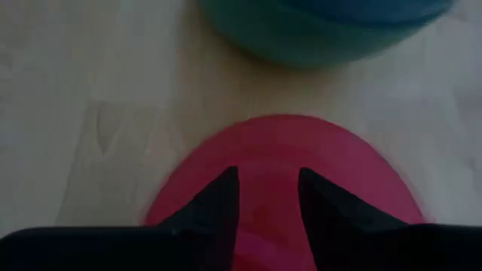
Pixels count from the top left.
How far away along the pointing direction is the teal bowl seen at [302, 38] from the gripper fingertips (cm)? Still 1.8 cm.
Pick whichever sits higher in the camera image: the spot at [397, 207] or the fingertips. In the camera image, the fingertips appear higher than the spot at [397, 207].
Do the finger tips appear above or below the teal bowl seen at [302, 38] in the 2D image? The finger tips appear below the teal bowl seen at [302, 38] in the 2D image.
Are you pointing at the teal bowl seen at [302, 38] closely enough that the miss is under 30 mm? nope
